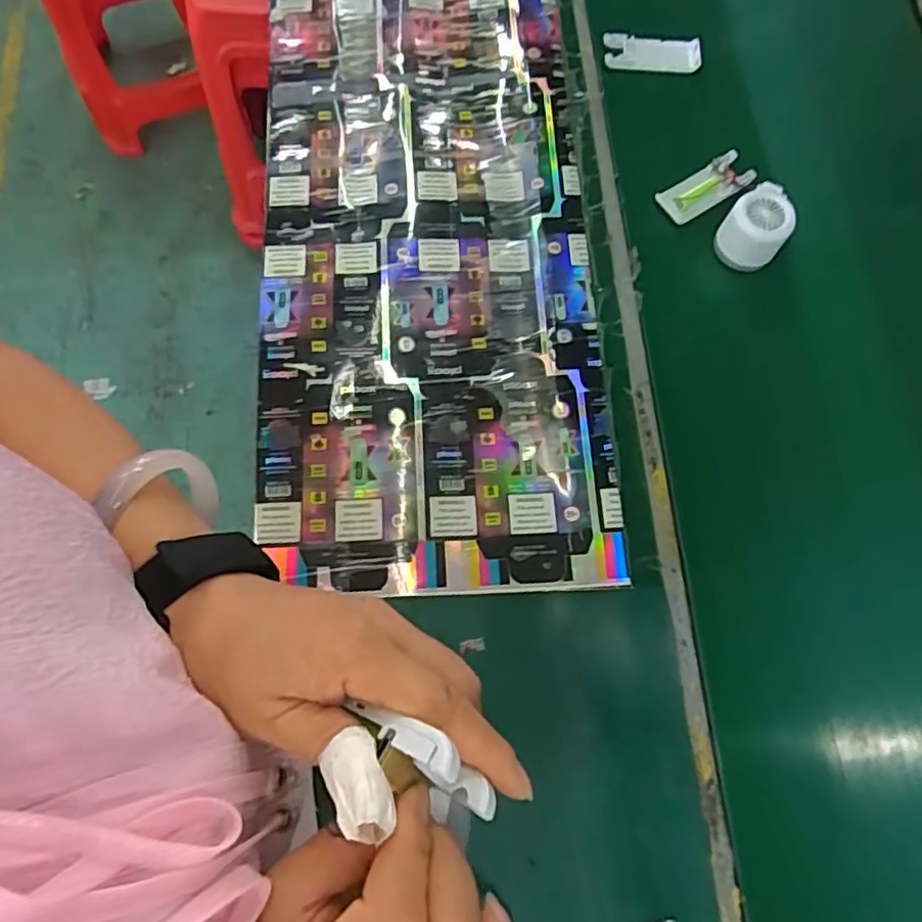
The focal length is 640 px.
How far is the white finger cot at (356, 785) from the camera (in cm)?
20.7
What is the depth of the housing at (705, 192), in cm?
65.8
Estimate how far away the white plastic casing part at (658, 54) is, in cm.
70.4
